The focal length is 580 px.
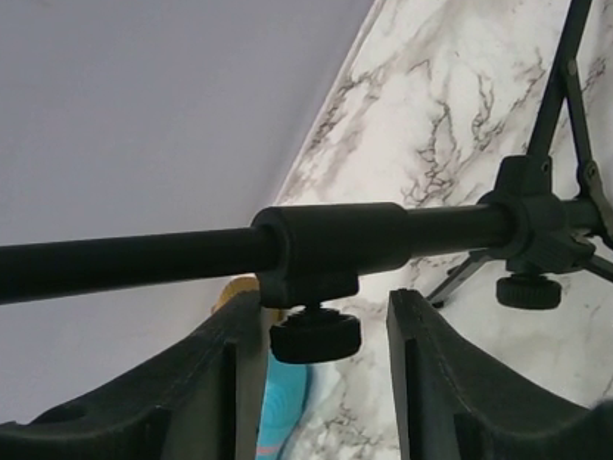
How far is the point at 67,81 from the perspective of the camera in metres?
0.296

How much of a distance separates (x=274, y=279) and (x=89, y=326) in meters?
0.372

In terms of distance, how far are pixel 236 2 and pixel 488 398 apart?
0.272 m

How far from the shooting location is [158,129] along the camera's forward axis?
34.3cm

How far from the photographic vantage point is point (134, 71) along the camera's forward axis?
30.8 cm

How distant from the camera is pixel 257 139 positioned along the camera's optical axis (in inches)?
15.19

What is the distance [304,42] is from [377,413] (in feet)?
0.738

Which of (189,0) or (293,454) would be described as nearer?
(189,0)

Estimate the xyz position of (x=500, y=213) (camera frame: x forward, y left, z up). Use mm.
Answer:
(178, -61, 5)

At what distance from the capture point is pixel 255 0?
1.002 ft

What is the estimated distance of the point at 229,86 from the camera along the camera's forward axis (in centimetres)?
34.2

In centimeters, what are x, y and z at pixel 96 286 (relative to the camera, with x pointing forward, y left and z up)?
(11.2, 3.9, -1.1)

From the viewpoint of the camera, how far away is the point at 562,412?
0.222 feet

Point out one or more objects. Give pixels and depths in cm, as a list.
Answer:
- black pole (69, 267): 10.8 cm
- small knob (314, 336): 13.3 cm

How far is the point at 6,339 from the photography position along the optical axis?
0.431 metres

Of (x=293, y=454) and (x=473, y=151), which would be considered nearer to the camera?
(x=473, y=151)

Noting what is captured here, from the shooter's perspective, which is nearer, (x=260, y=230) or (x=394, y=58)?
(x=260, y=230)

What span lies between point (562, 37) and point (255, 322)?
0.157 meters
